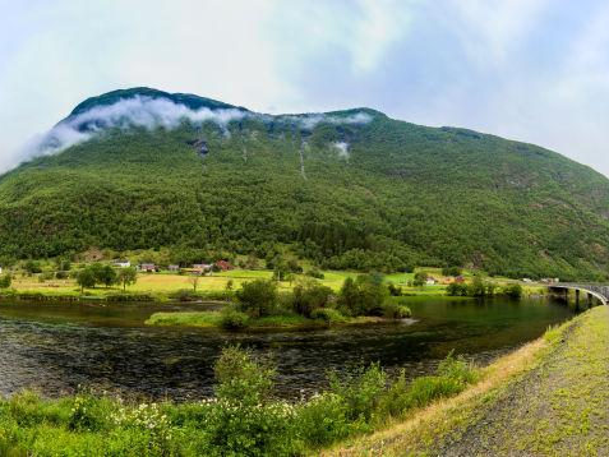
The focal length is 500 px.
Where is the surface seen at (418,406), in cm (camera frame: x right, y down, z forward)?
(481, 762, 2143)

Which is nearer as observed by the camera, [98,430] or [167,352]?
[98,430]

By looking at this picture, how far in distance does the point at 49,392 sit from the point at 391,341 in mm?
35055

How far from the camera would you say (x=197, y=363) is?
39893mm

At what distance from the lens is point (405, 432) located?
15079mm

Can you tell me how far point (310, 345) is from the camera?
50813 mm

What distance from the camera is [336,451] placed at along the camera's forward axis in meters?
15.3

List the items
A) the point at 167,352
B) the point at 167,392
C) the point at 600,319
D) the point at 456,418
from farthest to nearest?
the point at 167,352
the point at 600,319
the point at 167,392
the point at 456,418

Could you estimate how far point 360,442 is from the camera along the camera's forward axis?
15.9 meters

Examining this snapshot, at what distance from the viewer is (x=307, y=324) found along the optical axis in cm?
6919

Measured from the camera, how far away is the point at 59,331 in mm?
54455

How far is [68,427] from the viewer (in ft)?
63.3

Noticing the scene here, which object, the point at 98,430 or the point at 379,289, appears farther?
the point at 379,289

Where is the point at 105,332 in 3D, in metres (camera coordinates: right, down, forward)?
(-22.46, 11.74, 54.90)

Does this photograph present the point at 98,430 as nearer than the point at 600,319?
Yes

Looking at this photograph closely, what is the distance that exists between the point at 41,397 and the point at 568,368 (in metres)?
26.1

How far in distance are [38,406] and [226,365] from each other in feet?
30.3

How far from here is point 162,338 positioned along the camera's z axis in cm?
5169

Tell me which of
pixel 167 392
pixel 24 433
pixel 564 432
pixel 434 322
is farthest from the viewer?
pixel 434 322

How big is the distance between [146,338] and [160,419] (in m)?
35.2

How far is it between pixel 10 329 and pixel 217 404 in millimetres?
47380

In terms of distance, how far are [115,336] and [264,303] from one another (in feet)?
73.0

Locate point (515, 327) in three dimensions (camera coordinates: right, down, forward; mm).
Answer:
(27208, 12904, 65751)
